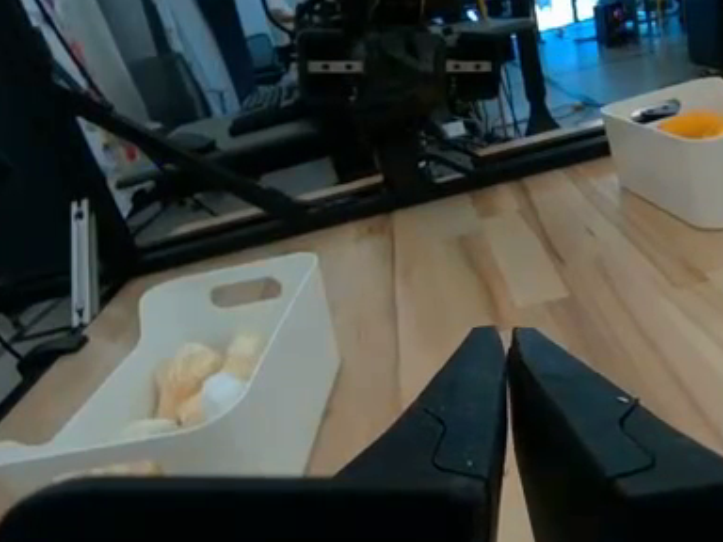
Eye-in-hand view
pixel (x=134, y=396) observed depth (m) ... 0.431
which nearer pixel (x=712, y=181) or pixel (x=530, y=239) ... pixel (x=712, y=181)
viewer distance to pixel (x=409, y=8) (m) ... 0.549
